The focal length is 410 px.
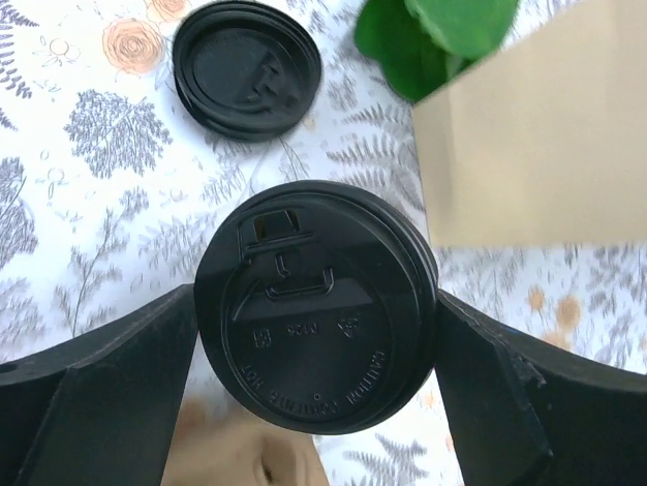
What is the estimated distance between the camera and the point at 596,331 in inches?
14.75

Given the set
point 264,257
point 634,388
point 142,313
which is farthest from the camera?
point 264,257

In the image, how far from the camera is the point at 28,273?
0.24 meters

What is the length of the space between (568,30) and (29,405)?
240mm

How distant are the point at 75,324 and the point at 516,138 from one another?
0.932 feet

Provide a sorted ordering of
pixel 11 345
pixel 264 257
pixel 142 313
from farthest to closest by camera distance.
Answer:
pixel 11 345
pixel 264 257
pixel 142 313

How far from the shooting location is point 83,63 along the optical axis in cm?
25.6

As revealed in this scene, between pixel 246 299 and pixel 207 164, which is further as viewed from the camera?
pixel 207 164

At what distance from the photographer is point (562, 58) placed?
193 mm

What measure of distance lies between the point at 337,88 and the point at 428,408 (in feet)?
0.85

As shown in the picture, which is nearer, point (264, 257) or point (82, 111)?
point (264, 257)

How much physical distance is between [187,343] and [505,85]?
0.692 ft

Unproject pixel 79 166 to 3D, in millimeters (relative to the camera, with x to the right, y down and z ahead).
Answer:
(-155, -48, 253)

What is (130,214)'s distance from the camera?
0.26m

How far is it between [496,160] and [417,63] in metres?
0.11

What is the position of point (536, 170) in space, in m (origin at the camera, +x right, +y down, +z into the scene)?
(0.111, -0.038, 0.212)

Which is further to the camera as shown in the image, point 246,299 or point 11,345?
point 11,345

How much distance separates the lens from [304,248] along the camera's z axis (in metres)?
0.13

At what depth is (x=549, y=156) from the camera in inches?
8.02

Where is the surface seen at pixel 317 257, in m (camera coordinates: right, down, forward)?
(-0.002, 0.005, 0.127)

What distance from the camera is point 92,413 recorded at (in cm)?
7.7

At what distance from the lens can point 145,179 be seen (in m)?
0.26

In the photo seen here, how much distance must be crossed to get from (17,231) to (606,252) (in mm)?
474
